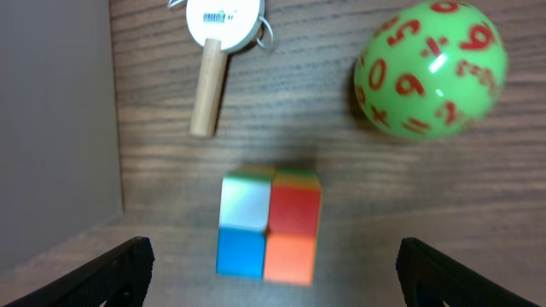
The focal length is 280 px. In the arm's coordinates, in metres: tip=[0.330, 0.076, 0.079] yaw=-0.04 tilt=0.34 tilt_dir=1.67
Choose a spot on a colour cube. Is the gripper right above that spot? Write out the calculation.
Colour cube: pixel (270, 201)
Spot straight below the gripper: (274, 216)
Gap right in the image ~ -0.002 m
Gap up in the image ~ 0.008 m
Image right, in the arm's axes = (cos(yaw), sin(yaw)) = (cos(-0.04), sin(-0.04)) = (0.999, -0.040)
Image up, in the arm's axes = (-sin(yaw), cos(yaw)) = (0.040, 0.999)
Move = gap right * image right + gap up * image up = -0.002 * (0.999, -0.040) + 0.008 * (0.040, 0.999) = (-0.002, 0.008) m
Goal = tip + move = (0.330, 0.076) + (-0.002, 0.008) = (0.328, 0.084) m
Distance to move = sqrt((-0.002)**2 + 0.008**2) = 0.008 m
Lined up (within 0.02 m)? 0.008 < 0.02, so yes
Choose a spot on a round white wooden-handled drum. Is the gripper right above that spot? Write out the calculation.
Round white wooden-handled drum: pixel (224, 20)
Spot straight below the gripper: (274, 216)
Gap right in the image ~ -0.032 m
Gap up in the image ~ 0.106 m
Image right, in the arm's axes = (cos(yaw), sin(yaw)) = (cos(-0.04), sin(-0.04)) = (0.999, -0.040)
Image up, in the arm's axes = (-sin(yaw), cos(yaw)) = (0.040, 0.999)
Move = gap right * image right + gap up * image up = -0.032 * (0.999, -0.040) + 0.106 * (0.040, 0.999) = (-0.028, 0.107) m
Goal = tip + move = (0.330, 0.076) + (-0.028, 0.107) = (0.302, 0.183) m
Distance to move = sqrt((-0.028)**2 + 0.107**2) = 0.111 m
Lined up (within 0.02 m)? 0.111 >= 0.02, so no
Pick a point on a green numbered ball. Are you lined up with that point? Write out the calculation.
Green numbered ball: pixel (432, 60)
Spot straight below the gripper: (274, 216)
Gap right in the image ~ 0.062 m
Gap up in the image ~ 0.071 m
Image right, in the arm's axes = (cos(yaw), sin(yaw)) = (cos(-0.04), sin(-0.04)) = (0.999, -0.040)
Image up, in the arm's axes = (-sin(yaw), cos(yaw)) = (0.040, 0.999)
Move = gap right * image right + gap up * image up = 0.062 * (0.999, -0.040) + 0.071 * (0.040, 0.999) = (0.065, 0.068) m
Goal = tip + move = (0.330, 0.076) + (0.065, 0.068) = (0.395, 0.144) m
Distance to move = sqrt(0.065**2 + 0.068**2) = 0.094 m
Lined up (within 0.02 m)? 0.094 >= 0.02, so no
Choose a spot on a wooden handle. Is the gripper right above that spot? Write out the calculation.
Wooden handle: pixel (215, 58)
Spot straight below the gripper: (274, 216)
Gap right in the image ~ -0.038 m
Gap up in the image ~ 0.084 m
Image right, in the arm's axes = (cos(yaw), sin(yaw)) = (cos(-0.04), sin(-0.04)) = (0.999, -0.040)
Image up, in the arm's axes = (-sin(yaw), cos(yaw)) = (0.040, 0.999)
Move = gap right * image right + gap up * image up = -0.038 * (0.999, -0.040) + 0.084 * (0.040, 0.999) = (-0.035, 0.085) m
Goal = tip + move = (0.330, 0.076) + (-0.035, 0.085) = (0.295, 0.161) m
Distance to move = sqrt((-0.035)**2 + 0.085**2) = 0.092 m
Lined up (within 0.02 m)? 0.092 >= 0.02, so no
